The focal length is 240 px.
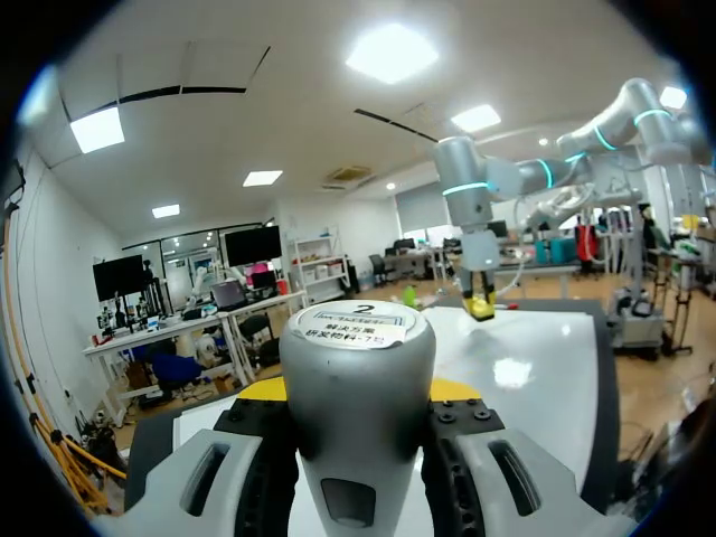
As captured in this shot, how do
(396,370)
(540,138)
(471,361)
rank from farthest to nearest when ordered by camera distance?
(540,138), (471,361), (396,370)

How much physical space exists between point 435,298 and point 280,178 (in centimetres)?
350.9

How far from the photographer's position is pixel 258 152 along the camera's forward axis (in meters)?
2.732

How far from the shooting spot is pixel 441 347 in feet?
1.749

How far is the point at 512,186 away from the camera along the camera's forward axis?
0.424m

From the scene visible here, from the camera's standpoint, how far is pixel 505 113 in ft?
7.437

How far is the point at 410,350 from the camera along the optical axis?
0.065 metres

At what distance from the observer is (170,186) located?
2609mm

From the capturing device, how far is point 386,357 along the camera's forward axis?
0.203 feet

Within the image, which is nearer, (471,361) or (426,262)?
(471,361)

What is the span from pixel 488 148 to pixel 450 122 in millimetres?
1325

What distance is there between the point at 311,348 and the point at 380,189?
19.333 ft

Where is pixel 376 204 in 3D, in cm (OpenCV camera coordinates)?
(32.7, -192.1, 604.6)

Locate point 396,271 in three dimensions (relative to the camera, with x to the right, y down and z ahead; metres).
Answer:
(0.834, -0.146, 6.046)

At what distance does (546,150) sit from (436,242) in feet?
11.469

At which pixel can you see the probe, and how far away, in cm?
[355, 336], 6.8 cm

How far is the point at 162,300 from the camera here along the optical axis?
10.137ft

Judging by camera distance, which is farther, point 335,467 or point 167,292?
point 167,292
